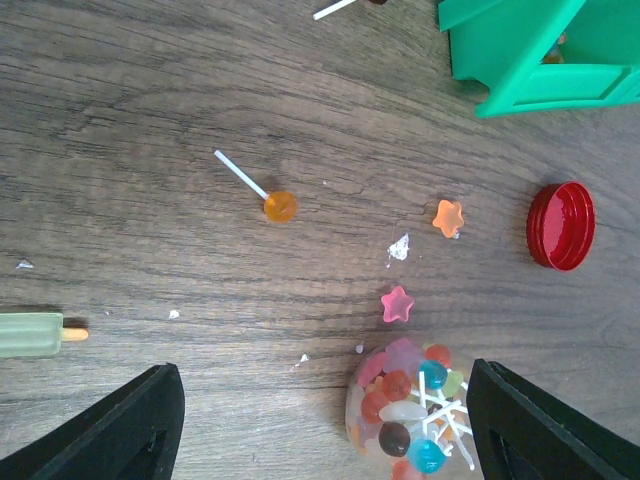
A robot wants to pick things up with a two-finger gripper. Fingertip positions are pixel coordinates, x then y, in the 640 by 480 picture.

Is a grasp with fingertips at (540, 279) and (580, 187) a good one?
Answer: Yes

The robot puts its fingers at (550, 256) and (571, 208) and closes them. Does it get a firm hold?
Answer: No

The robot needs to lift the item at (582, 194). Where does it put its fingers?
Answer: [[550, 284], [562, 166]]

